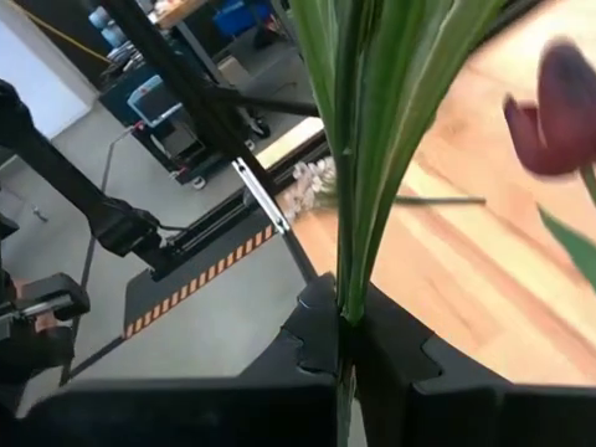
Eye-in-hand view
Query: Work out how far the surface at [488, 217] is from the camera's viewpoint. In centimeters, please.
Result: It's 49.1 cm away.
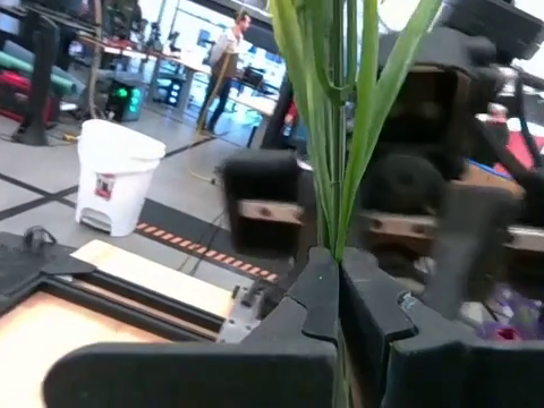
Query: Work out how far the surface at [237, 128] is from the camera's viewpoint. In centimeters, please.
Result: It's 466.6 cm away.
